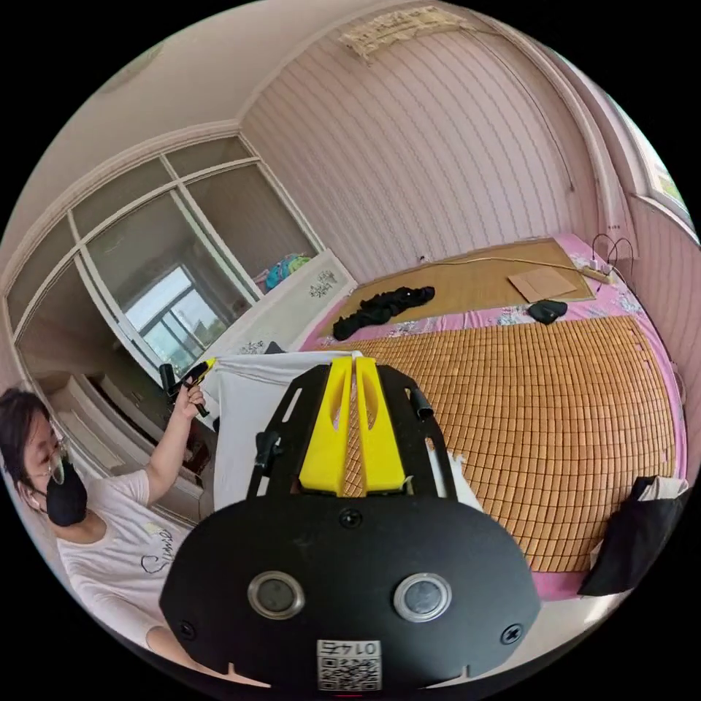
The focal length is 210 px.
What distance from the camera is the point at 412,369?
2.754 ft

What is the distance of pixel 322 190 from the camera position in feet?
4.999

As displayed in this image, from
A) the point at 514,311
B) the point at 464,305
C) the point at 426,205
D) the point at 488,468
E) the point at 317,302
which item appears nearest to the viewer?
the point at 488,468

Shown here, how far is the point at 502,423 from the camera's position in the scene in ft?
1.547

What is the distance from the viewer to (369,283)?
6.412 ft

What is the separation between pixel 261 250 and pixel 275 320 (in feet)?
3.006

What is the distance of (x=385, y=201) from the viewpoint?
138.5 centimetres

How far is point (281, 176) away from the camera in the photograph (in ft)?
5.009

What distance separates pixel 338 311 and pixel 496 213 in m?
1.530

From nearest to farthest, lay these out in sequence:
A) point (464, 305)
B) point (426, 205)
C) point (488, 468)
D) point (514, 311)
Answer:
1. point (488, 468)
2. point (514, 311)
3. point (464, 305)
4. point (426, 205)

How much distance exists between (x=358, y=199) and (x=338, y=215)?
274 mm

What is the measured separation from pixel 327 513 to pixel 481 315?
102.6 cm

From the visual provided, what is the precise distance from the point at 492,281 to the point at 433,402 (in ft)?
2.712

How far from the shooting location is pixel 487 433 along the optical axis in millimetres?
482

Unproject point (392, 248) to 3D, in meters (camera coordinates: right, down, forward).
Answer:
(0.407, -0.984, 1.696)

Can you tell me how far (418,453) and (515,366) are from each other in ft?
2.414

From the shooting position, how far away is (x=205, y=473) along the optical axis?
2.097m

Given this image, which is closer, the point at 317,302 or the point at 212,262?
the point at 212,262

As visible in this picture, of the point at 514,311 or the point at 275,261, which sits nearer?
the point at 514,311

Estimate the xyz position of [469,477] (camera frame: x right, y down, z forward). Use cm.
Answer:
(31.8, 31.4, 42.4)

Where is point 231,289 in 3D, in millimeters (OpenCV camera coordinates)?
(-946, -548, 1469)

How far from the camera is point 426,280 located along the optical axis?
4.487 feet
